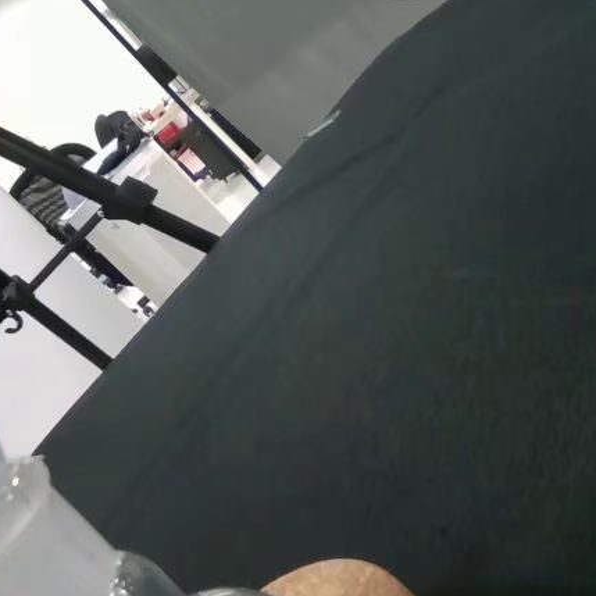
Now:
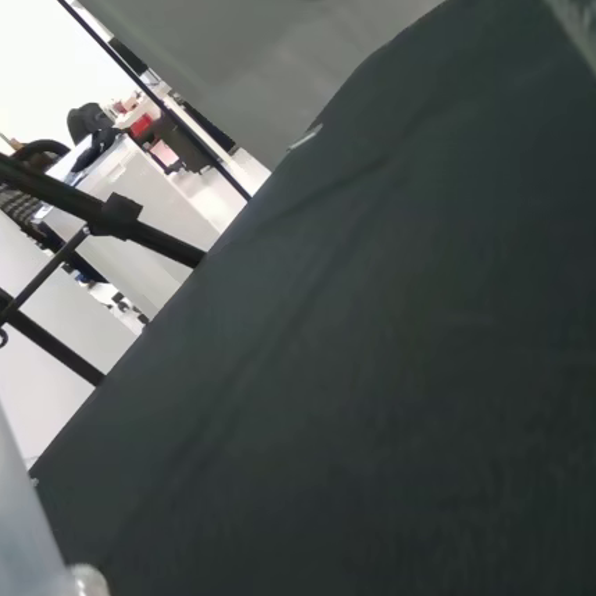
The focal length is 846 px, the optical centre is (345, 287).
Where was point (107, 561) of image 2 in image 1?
[103, 526]
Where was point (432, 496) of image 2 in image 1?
[428, 441]
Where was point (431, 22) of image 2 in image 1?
[450, 8]
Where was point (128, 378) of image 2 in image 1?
[137, 357]
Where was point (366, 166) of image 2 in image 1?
[379, 143]
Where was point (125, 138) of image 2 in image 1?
[151, 141]
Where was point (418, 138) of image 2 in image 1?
[432, 112]
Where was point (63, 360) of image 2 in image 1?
[79, 351]
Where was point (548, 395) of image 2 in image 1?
[551, 336]
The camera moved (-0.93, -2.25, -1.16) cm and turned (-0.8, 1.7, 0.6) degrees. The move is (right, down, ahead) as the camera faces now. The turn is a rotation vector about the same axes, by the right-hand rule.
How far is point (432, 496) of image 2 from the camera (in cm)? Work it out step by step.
Match in image 1: (428, 441)
Lens distortion: small
Corrected for the turn = (428, 441) rotated by (0.8, -1.7, -0.6) degrees = (404, 428)
Shift in y = 428 - 496 = -68 px
Pixels from centre = 428 - 287 = 141 px
Depth = (focal length · move down - pixels from centre · move ahead) / shift = (846 · (-2.25) - 141 · (-1.16)) / (-68) = (-1903.5 - (-163.56)) / (-68) = -1739.94 / (-68) = 25.6 cm
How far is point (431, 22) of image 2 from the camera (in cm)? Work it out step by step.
Match in image 1: (450, 8)
Lens distortion: small
Corrected for the turn = (450, 8) rotated by (0.8, -1.7, -0.6) degrees = (422, -5)
Shift in y = -5 - 22 = -27 px
Pixels from centre = -5 - 287 = -292 px
Depth = (focal length · move down - pixels from centre · move ahead) / shift = (846 · (-2.25) - (-292) · (-1.16)) / (-27) = (-1903.5 - 338.72) / (-27) = -2242.22 / (-27) = 83.0 cm
